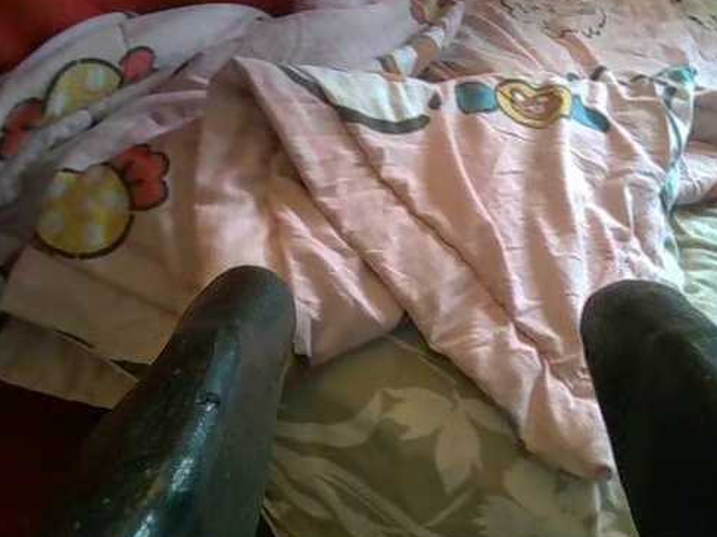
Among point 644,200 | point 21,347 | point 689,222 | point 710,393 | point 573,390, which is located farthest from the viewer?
point 689,222

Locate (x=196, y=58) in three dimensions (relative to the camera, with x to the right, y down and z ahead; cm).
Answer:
(-12.2, -15.8, 45.5)

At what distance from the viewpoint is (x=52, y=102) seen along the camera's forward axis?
0.399 metres

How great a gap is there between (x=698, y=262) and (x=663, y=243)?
56 millimetres

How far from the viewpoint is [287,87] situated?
0.392 metres

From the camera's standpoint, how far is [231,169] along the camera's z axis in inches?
15.01

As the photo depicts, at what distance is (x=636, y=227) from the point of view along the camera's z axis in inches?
18.18

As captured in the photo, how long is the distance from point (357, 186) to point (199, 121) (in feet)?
0.368

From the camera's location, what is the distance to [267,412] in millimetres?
87

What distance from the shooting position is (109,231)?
37.1cm

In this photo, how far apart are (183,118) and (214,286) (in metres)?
0.342

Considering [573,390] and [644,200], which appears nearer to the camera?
[573,390]

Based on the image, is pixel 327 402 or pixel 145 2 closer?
pixel 327 402

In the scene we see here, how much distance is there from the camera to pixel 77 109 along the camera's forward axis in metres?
0.412

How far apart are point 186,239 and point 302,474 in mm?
186

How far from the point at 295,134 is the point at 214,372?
333 mm

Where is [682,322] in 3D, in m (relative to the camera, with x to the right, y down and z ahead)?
(0.042, 0.007, 0.075)

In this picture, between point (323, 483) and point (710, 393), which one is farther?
point (323, 483)

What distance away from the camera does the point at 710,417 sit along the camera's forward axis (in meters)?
0.063

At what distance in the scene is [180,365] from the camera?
2.75 inches

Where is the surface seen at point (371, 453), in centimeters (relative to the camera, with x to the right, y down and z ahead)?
(0.8, 12.1, 38.4)

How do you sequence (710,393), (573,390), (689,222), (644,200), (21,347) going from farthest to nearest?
1. (689,222)
2. (644,200)
3. (21,347)
4. (573,390)
5. (710,393)
